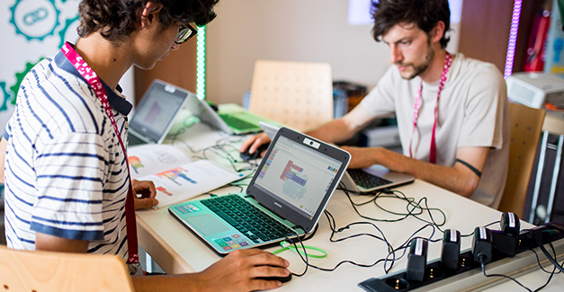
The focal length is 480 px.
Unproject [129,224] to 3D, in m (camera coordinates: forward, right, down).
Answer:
(1.05, -0.34, 0.17)

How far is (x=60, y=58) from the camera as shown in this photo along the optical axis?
0.92 meters

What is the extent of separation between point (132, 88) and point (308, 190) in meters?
1.85

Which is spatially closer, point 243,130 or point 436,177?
point 436,177

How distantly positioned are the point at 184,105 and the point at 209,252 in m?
1.14

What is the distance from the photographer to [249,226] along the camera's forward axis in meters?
1.15

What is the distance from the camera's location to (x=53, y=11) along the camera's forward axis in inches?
99.5

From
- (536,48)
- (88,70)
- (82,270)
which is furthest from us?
(536,48)

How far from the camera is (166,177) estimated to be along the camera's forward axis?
1499 mm

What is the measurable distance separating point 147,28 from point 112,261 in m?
0.48

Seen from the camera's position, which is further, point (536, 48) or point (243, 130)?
point (536, 48)

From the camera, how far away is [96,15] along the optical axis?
2.99 ft

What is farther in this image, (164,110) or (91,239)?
(164,110)

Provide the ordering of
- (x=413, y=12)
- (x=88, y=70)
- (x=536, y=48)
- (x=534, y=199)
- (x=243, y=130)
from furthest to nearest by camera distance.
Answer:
(x=536, y=48), (x=534, y=199), (x=243, y=130), (x=413, y=12), (x=88, y=70)

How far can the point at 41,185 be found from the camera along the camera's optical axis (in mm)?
777

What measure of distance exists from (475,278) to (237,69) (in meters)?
2.73

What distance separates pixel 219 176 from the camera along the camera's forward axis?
1512mm

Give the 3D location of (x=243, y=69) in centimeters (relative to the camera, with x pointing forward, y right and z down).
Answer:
(348, -28, -56)

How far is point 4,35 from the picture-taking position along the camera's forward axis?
2.43 metres

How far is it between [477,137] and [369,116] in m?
0.61

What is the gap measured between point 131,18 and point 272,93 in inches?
78.8

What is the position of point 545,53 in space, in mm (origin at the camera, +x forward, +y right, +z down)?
(3297, 1824, -641)

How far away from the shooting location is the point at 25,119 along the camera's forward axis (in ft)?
2.79
